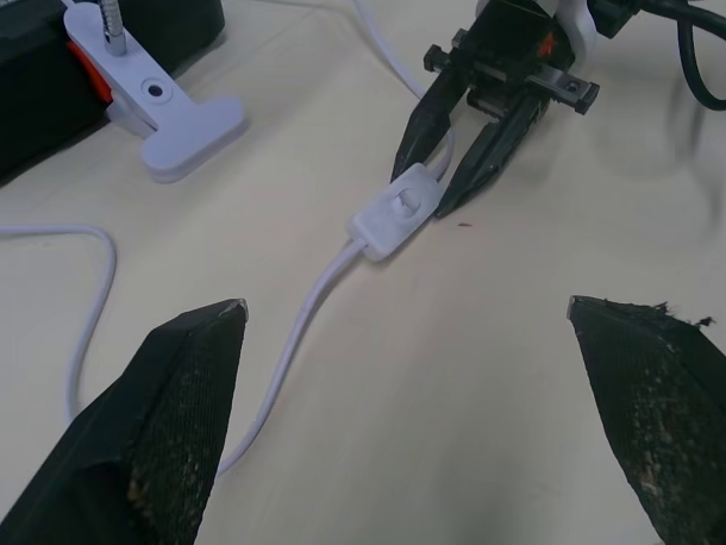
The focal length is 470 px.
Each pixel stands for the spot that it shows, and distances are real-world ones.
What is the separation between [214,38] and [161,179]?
15.7cm

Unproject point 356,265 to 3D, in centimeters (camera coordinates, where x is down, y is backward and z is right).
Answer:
(-0.3, -23.4, -0.3)

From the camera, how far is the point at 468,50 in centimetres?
24.1

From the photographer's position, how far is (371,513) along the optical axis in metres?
0.17

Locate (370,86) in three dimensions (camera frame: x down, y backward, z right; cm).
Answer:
(-13.0, -32.6, 0.5)

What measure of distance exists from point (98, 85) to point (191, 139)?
79 mm

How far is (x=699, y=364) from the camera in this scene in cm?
6.6

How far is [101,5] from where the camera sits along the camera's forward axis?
25.0 cm

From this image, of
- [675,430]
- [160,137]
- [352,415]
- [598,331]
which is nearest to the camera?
[675,430]

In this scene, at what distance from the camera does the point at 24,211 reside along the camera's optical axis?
0.28m

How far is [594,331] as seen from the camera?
92 mm

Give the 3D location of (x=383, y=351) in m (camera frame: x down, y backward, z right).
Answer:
(0.034, -0.205, 0.009)

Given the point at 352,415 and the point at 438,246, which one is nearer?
the point at 352,415

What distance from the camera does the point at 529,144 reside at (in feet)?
0.90

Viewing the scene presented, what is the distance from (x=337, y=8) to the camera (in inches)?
15.60

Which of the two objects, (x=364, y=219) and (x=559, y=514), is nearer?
(x=559, y=514)

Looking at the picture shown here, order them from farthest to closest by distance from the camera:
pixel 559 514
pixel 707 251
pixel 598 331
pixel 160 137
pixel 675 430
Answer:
1. pixel 160 137
2. pixel 707 251
3. pixel 559 514
4. pixel 598 331
5. pixel 675 430

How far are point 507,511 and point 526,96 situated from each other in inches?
7.59

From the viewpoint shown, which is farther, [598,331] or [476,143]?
[476,143]

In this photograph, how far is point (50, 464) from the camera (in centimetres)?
5.8

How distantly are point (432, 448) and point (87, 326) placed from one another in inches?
6.63

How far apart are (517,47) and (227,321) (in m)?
0.21

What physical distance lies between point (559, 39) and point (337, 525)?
0.802 feet
